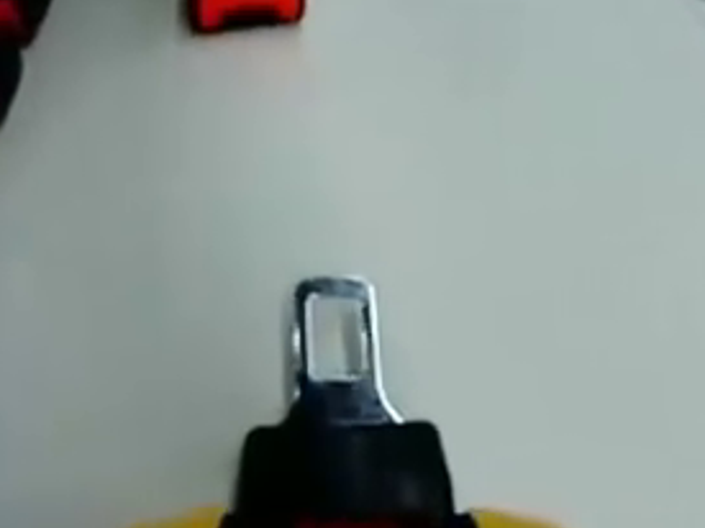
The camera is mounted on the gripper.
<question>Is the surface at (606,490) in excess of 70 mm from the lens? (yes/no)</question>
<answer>Yes</answer>
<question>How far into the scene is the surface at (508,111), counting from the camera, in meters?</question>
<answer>The depth is 0.21 m.</answer>
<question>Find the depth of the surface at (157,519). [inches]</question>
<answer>It's 5 in away.</answer>
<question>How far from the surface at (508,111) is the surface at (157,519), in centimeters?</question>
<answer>roughly 20 cm</answer>
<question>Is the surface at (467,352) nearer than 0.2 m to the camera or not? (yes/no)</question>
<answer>Yes</answer>
